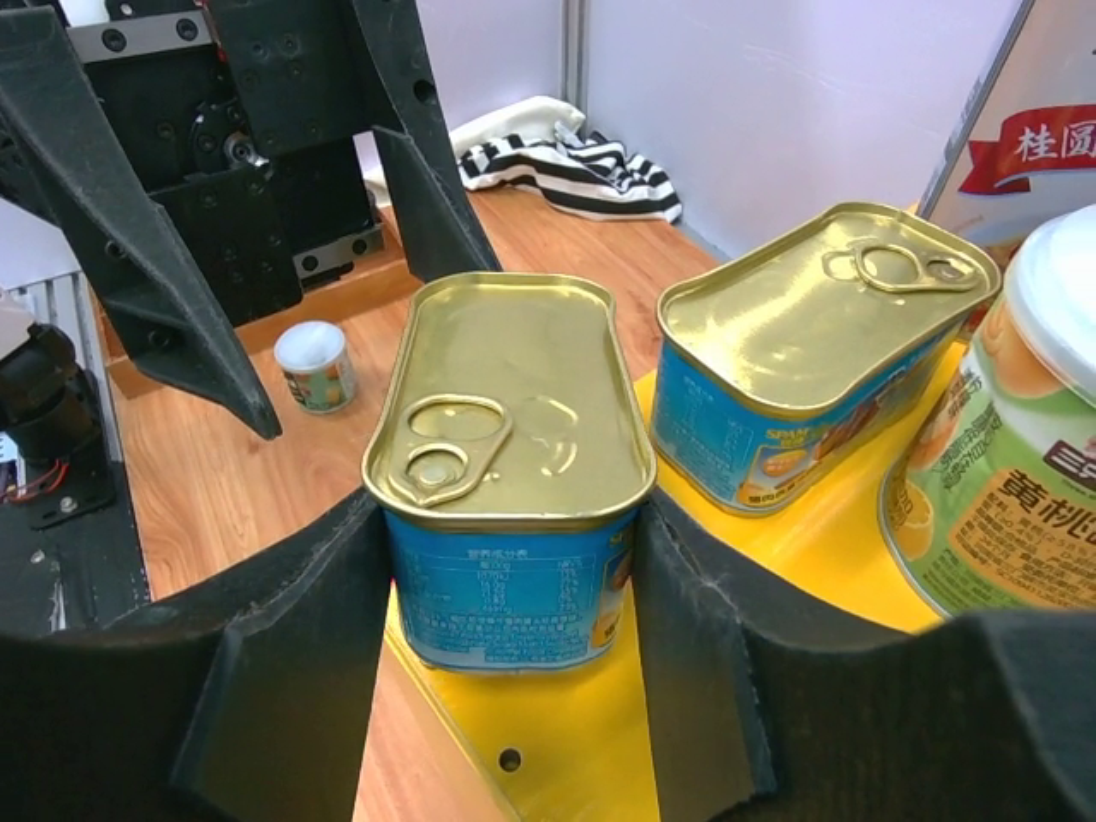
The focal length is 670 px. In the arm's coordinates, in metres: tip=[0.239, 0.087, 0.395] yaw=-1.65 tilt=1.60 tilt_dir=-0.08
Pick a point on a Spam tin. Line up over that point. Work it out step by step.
Spam tin: at (809, 341)
Where the gripper would land: (514, 494)
Offset right in the picture ~ 0.075 m
Offset up in the picture ~ 0.042 m
Picture right, in the arm's axes = (cos(yaw), sin(yaw)) = (cos(-1.65), sin(-1.65)) = (-0.079, -0.997)
Picture up, in the arm's axes = (-sin(yaw), cos(yaw)) = (0.997, -0.079)
Move = offset right * picture right + offset up * picture up = 0.075 * (-0.079, -0.997) + 0.042 * (0.997, -0.079) = (0.036, -0.078) m
New position = tip + move = (0.239, 0.087) + (0.036, -0.078) = (0.275, 0.009) m
Distance to move = sqrt(0.036**2 + (-0.078)**2) = 0.086 m
Already lined up (within 0.02 m)? 0.086 >= 0.02, so no
